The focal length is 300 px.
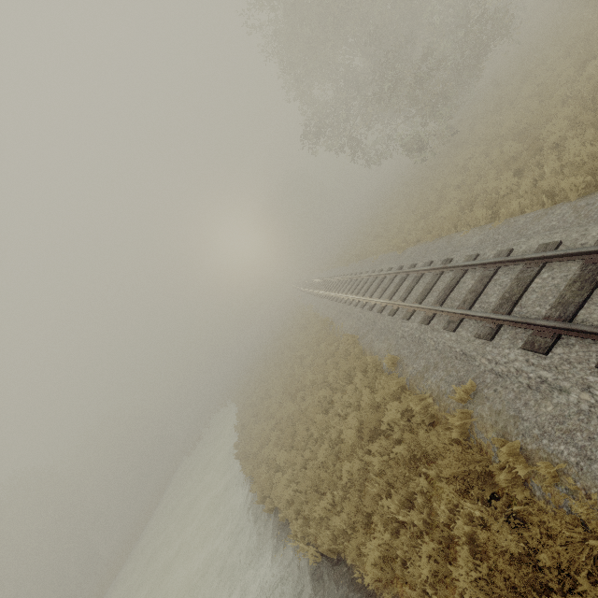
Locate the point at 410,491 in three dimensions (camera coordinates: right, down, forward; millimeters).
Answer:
(2227, 3831, 5965)

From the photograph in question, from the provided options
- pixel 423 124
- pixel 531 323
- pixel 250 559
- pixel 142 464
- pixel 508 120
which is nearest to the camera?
pixel 531 323

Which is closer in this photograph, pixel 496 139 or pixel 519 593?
pixel 519 593

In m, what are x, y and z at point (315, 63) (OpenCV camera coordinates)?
(1.19, -17.13, 21.70)

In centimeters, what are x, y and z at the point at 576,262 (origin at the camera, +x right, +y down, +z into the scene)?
(507, -67, 545)

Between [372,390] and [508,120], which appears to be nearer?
[372,390]

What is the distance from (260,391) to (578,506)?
74.8 feet

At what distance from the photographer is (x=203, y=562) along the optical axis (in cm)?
1441

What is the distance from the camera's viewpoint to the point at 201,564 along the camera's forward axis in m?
14.5

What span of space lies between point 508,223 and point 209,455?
110 feet

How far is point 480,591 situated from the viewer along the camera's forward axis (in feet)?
13.1

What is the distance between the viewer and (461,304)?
7633 millimetres

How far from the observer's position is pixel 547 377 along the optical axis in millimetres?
4629

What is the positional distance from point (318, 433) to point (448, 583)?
622 cm

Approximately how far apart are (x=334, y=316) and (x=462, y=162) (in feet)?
37.6

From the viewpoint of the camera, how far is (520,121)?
1327 centimetres

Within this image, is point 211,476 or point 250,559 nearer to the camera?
point 250,559

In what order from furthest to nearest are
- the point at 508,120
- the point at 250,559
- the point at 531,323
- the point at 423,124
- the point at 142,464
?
the point at 142,464 → the point at 423,124 → the point at 508,120 → the point at 250,559 → the point at 531,323

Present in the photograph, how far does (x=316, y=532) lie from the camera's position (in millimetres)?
7766
